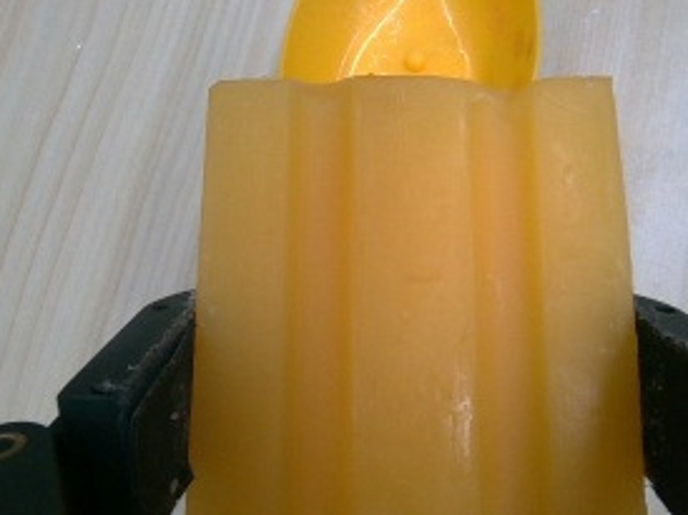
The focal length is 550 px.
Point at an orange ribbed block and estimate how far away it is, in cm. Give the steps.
Location: (418, 433)
Endpoints: (199, 334), (634, 334)
Apparent span = 634 - 199 = 435 px
Real span ≈ 6.5 cm
Depth = focal length × real span / apparent span = 550 × 6.5 / 435 = 8.2 cm
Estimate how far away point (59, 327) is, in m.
0.220
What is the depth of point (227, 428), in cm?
8.0
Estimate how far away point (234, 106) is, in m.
0.086
